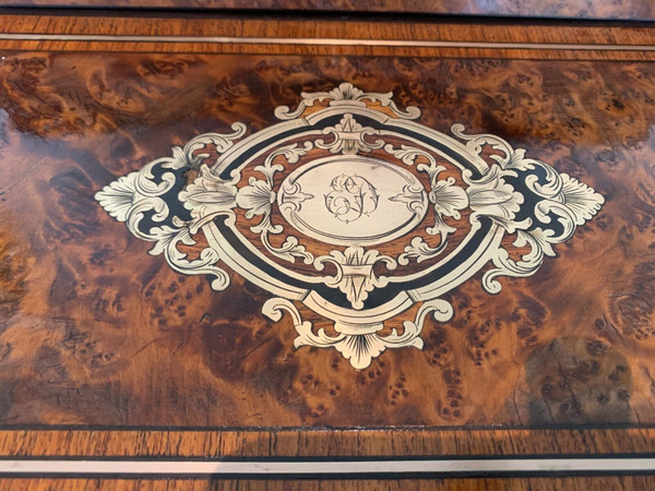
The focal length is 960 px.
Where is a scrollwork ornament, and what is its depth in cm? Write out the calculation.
Location: (353, 213)
Edges: (95, 195), (584, 222)
Size in pixels = √((584 − 95)² + (222 − 195)²) = 490 px
True size ≈ 16.0 cm
Distance = focal length × true size / size in pixels = 960 × 16.0 / 490 = 31.3 cm
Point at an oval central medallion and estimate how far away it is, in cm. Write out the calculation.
Location: (352, 200)
Edges: (277, 198), (427, 203)
Size in pixels = √((427 − 277)² + (203 − 198)²) = 150 px
True size ≈ 4.9 cm
Distance = focal length × true size / size in pixels = 960 × 4.9 / 150 = 31.4 cm
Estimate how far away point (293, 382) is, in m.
0.277
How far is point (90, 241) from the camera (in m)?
0.304
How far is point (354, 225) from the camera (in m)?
0.310
